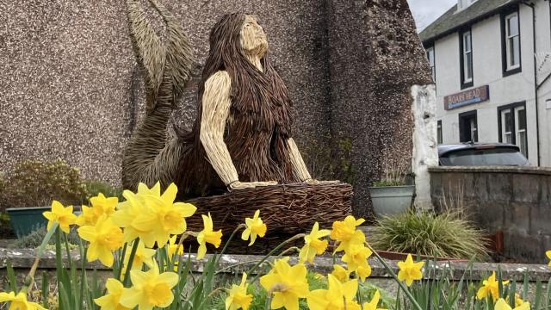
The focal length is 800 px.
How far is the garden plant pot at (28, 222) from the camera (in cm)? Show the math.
Endpoints: (5, 210), (49, 210)
Real size ≈ 38.0 cm
Size in the image = 49 - 5 = 44 px
Distance from the camera = focal length × real size / size in the image = 800 × 38.0 / 44 = 690.9 cm
